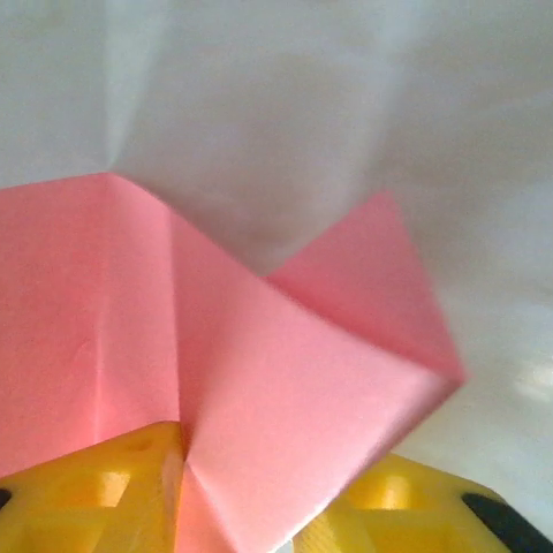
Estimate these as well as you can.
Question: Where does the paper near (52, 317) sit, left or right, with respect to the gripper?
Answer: left

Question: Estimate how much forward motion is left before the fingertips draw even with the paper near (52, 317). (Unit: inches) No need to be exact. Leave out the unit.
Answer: 1

